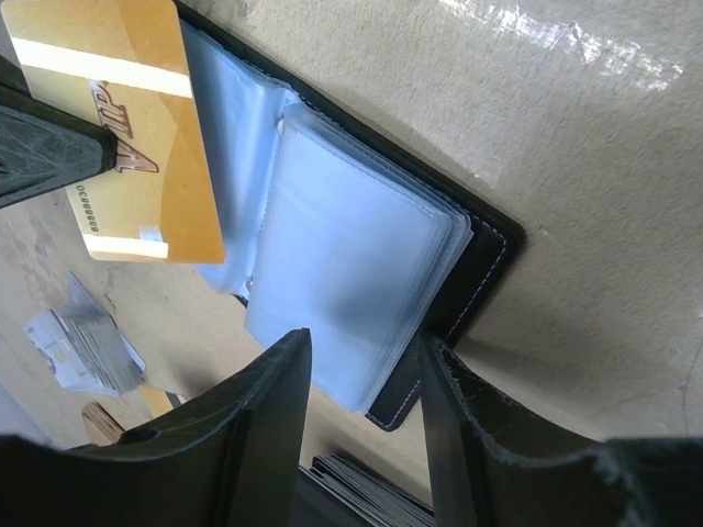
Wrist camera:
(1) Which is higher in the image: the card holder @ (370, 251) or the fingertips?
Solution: The card holder @ (370, 251)
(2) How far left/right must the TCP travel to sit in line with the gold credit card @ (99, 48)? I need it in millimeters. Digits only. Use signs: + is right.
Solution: -79
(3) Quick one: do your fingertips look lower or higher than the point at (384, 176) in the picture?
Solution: Lower
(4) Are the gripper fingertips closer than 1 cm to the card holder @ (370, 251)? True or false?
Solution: False
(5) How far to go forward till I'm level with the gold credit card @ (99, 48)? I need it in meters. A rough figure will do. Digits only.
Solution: 0.06
